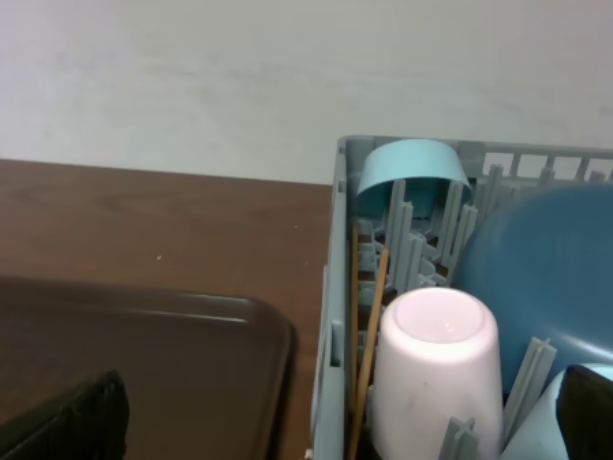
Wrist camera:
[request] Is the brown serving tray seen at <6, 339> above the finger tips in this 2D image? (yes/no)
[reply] Yes
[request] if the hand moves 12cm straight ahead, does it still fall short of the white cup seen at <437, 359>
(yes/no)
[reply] No
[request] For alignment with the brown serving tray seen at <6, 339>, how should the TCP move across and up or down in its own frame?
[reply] Left: 24.9cm, then down: 13.3cm
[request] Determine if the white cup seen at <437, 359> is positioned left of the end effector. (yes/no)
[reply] No
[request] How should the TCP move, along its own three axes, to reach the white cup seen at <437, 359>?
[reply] Right: 4.7cm, then down: 5.8cm, then forward: 8.6cm
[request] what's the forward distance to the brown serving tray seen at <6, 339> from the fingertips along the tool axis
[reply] 20.0cm
